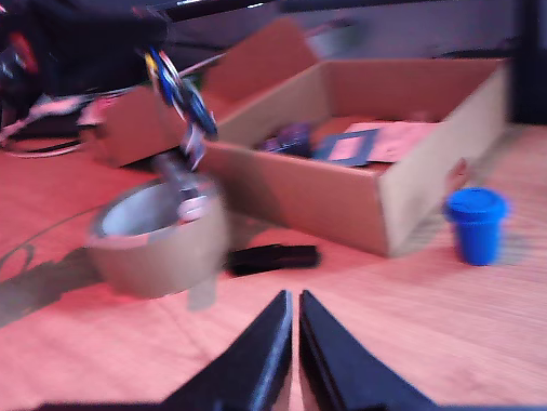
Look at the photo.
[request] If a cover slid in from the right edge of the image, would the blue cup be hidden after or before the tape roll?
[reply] before
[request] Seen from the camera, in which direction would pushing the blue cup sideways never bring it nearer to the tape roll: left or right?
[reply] right
